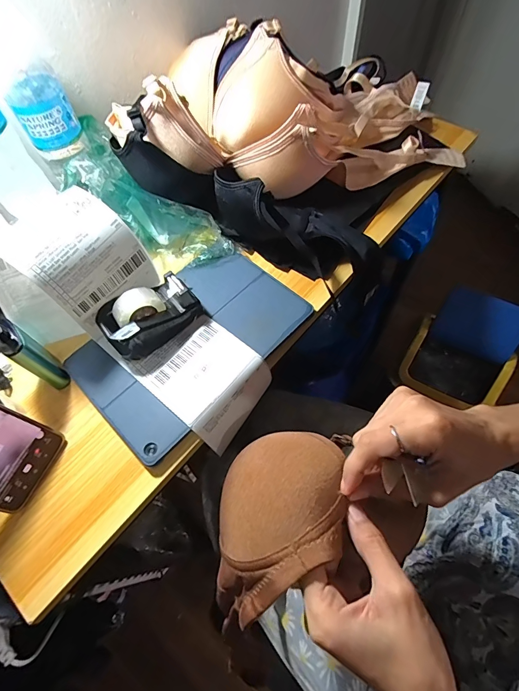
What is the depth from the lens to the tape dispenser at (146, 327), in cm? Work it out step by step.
Opposite edges: (108, 342), (188, 287)
Actual size across the view ≈ 10.3 cm
Size in the image = √((188 - 108)² + (342 - 287)²) = 97 px
Focal length ≈ 360 px
Depth = focal length · actual size / size in the image = 360 · 10.3 / 97 = 38.2 cm
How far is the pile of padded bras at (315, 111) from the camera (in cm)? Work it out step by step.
Opposite edges: (168, 73), (464, 166)
Actual size across the view ≈ 40.4 cm
Size in the image = √((464 - 168)² + (166 - 73)²) = 310 px
Depth = focal length · actual size / size in the image = 360 · 40.4 / 310 = 46.9 cm
